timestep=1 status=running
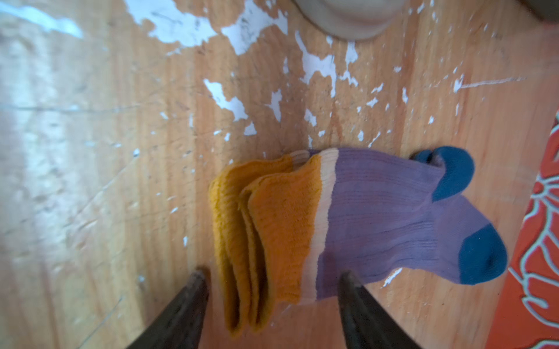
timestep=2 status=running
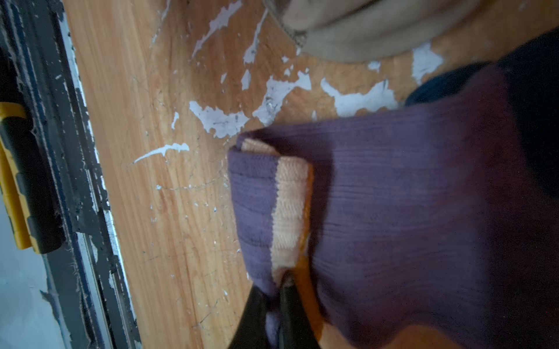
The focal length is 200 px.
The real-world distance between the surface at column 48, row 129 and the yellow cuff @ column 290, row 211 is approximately 23 centimetres.
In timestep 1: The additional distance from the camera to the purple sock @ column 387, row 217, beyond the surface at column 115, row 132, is 7 centimetres.
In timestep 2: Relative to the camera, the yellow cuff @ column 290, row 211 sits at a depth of 7 centimetres.
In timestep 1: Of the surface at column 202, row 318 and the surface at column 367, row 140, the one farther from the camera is the surface at column 367, row 140.
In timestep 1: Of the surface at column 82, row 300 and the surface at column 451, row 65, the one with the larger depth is the surface at column 451, row 65.
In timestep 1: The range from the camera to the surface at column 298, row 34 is 10 centimetres.
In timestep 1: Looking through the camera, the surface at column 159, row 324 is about 6 centimetres away.
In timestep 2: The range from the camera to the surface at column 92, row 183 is 16 centimetres.
